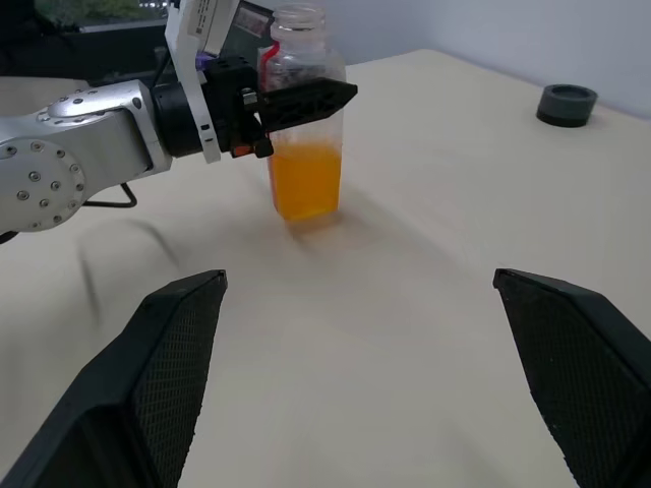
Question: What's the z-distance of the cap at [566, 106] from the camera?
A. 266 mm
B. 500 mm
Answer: B

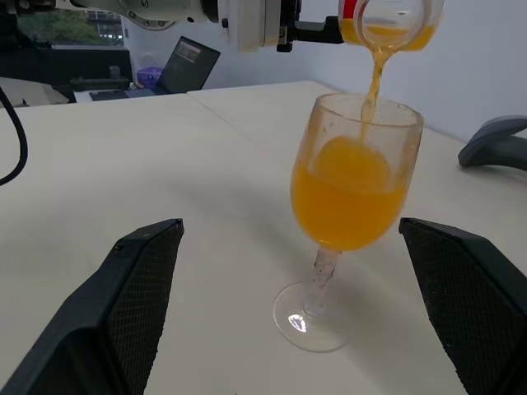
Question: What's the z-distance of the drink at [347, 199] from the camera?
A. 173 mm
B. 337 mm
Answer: A

